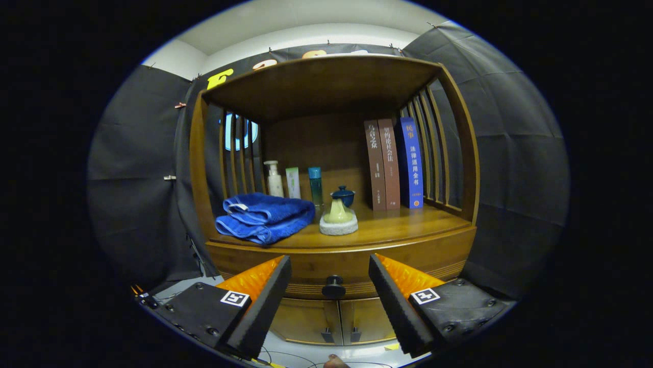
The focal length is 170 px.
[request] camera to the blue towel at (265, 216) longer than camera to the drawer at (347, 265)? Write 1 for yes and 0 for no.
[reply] 1
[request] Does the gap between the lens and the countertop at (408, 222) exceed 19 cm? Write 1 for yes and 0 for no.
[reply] 1
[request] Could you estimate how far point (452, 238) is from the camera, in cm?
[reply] 22.0 cm
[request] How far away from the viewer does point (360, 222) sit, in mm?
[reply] 349 mm
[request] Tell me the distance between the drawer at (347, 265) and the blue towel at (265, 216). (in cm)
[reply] 17.7 cm
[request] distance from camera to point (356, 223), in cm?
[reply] 30.5 cm
